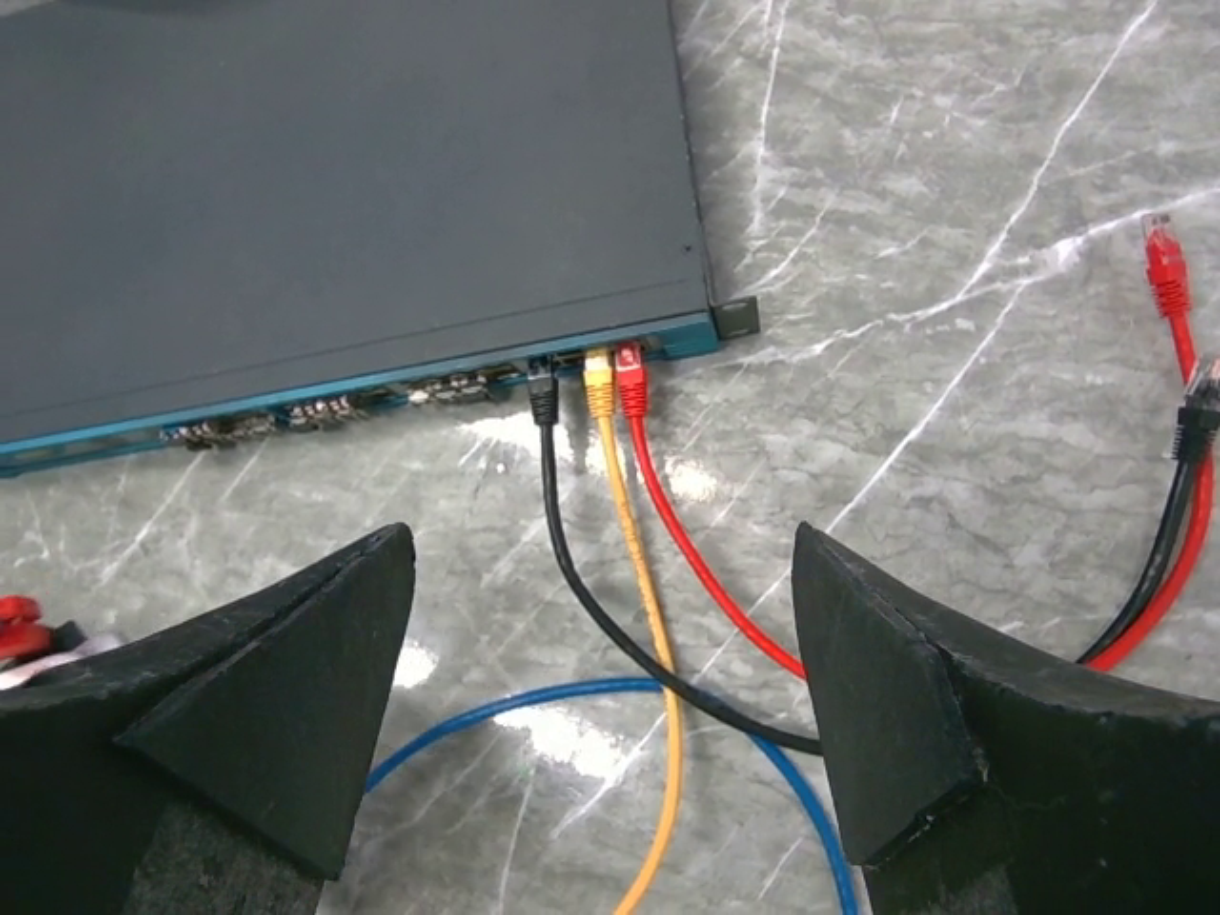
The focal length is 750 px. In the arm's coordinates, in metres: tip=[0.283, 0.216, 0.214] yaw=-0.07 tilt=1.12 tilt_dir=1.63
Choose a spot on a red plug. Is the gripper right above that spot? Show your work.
Red plug: at (630, 357)
Where the gripper would land: (721, 592)
Gap right in the picture: about -0.037 m
Gap up in the picture: about 0.105 m
Picture right, in the arm's axes = (cos(yaw), sin(yaw)) = (cos(-0.07), sin(-0.07)) = (0.998, -0.070)
Picture up, in the arm's axes = (-sin(yaw), cos(yaw)) = (0.070, 0.998)
Move = gap right * picture right + gap up * picture up = -0.037 * (0.998, -0.070) + 0.105 * (0.070, 0.998) = (-0.030, 0.107) m
Target = tip + move = (0.283, 0.216) + (-0.030, 0.107) = (0.253, 0.323) m
Distance to move = sqrt((-0.030)^2 + 0.107^2) = 0.111 m
Lined up (within 0.02 m)? 0.111 >= 0.02, so no
